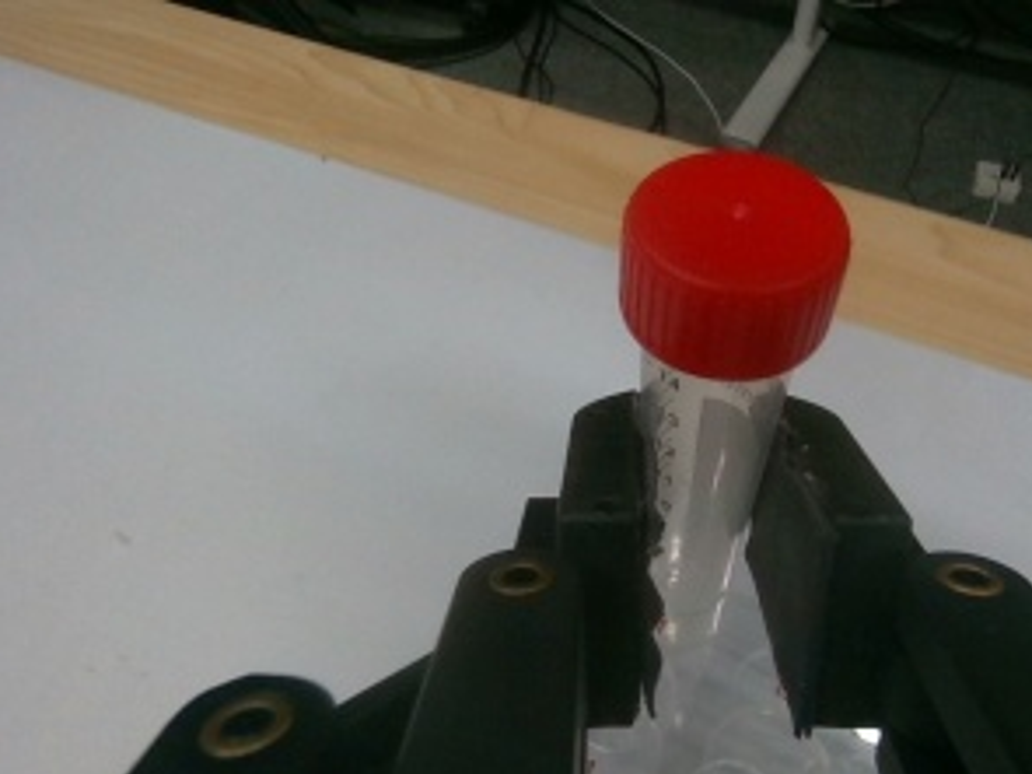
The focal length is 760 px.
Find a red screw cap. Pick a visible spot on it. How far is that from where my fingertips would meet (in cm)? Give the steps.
Where the fingertips would meet: at (685, 463), depth: about 11.2 cm
Red screw cap: at (736, 236), depth: about 5.5 cm
Forward = object depth - fingertip depth = 5.5 - 11.2 = -5.7 cm
Right of the fingertips: about -0.1 cm
Down from the fingertips: about -2.0 cm
Total distance = sqrt(forward^2 + right^2 + down^2) = sqrt((-5.7)^2 + (-0.1)^2 + (-2.0)^2) = 6.0 cm
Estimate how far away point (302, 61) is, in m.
0.378
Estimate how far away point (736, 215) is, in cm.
5.7
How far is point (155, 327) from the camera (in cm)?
24.7
